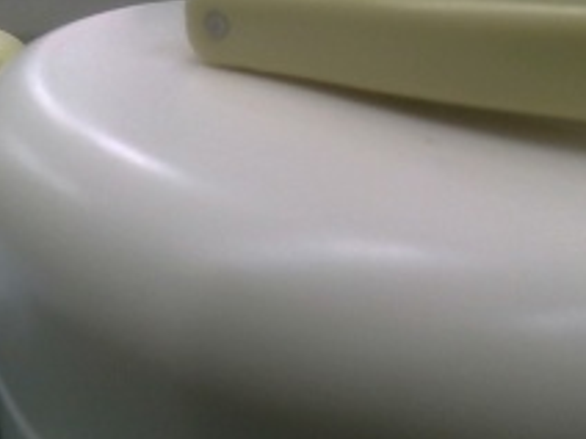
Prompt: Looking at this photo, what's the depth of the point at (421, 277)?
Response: 46 millimetres

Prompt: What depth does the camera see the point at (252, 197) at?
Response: 51 millimetres

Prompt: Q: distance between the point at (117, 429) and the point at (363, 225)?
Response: 28 millimetres

